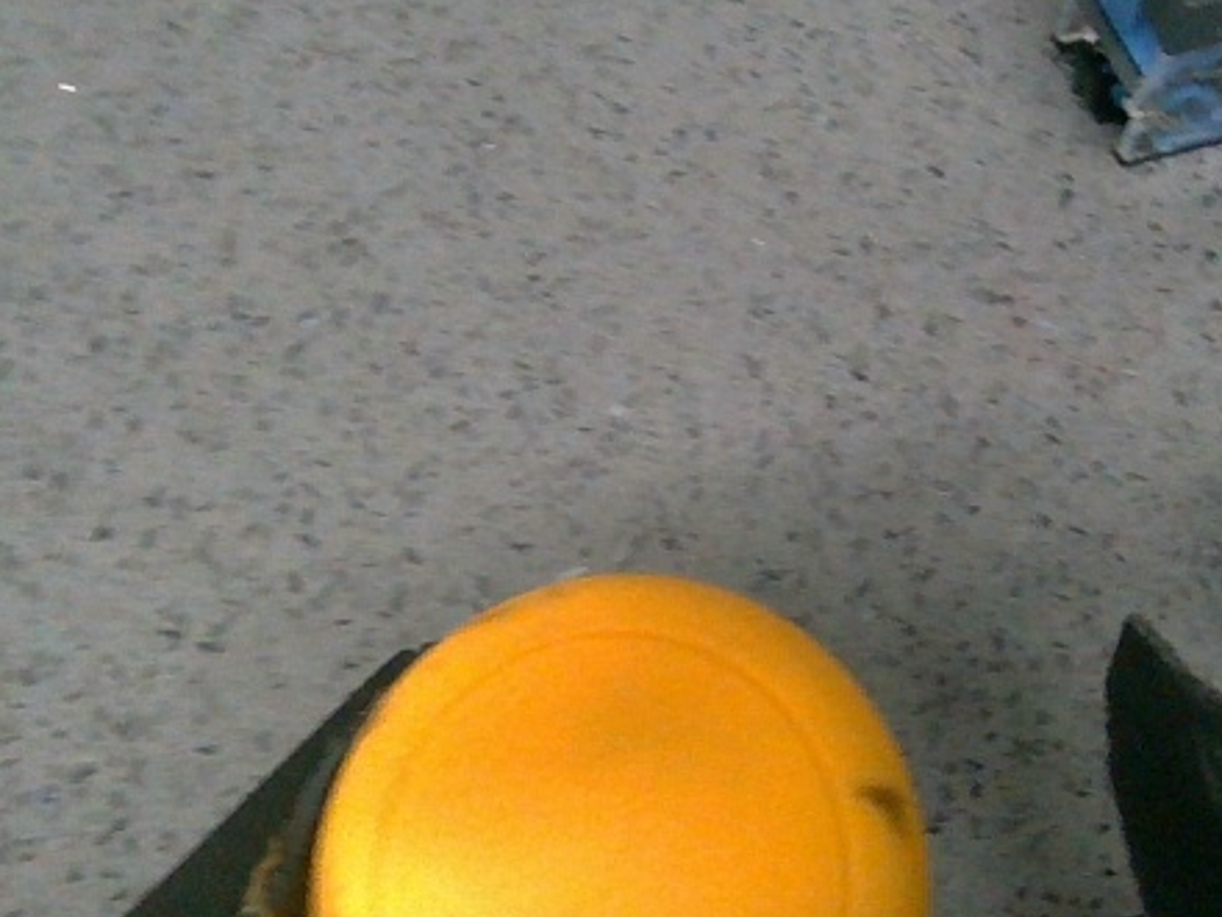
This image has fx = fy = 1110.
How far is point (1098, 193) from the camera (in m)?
0.178
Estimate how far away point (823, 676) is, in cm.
7.2
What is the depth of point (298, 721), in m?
0.149
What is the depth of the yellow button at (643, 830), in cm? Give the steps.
Actual size ≈ 3.8 cm
Opposite edges: (320, 830), (923, 830)
Apparent size = 923 - 320 = 603 px
Depth = focal length * actual size / apparent size = 1110 * 3.8 / 603 = 7.0 cm
